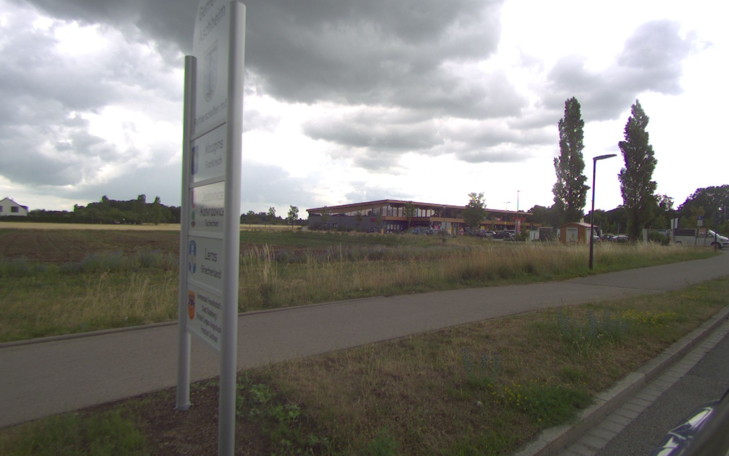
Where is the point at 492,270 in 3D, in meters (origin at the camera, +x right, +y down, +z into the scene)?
(3.66, 1.18, 11.84)

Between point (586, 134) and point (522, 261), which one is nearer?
point (522, 261)

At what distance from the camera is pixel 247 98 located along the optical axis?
2.27 meters

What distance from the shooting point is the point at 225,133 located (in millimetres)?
2227

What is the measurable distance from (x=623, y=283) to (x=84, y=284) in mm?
14813

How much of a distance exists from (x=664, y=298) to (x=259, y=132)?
923 centimetres

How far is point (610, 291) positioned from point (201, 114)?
1015 centimetres

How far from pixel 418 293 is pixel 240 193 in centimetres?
724

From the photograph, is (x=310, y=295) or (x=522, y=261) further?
(x=522, y=261)

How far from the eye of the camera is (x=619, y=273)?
14.4 m

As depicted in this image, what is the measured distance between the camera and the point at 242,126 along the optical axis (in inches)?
89.1

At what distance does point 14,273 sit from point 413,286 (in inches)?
508

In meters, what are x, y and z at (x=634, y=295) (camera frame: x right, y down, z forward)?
(5.46, 1.31, 8.45)

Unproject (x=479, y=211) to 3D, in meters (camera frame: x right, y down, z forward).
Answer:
(16.85, -2.26, 60.63)

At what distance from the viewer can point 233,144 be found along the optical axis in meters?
2.27

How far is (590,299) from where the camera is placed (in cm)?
814

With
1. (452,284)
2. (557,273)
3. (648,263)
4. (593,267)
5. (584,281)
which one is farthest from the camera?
(648,263)

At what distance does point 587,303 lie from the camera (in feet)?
24.4

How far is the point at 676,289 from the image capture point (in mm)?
9732

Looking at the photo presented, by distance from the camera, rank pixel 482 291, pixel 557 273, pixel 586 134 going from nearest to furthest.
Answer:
pixel 482 291 < pixel 557 273 < pixel 586 134

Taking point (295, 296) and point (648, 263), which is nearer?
point (295, 296)

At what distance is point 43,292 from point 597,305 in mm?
11847

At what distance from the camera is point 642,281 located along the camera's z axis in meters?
11.9
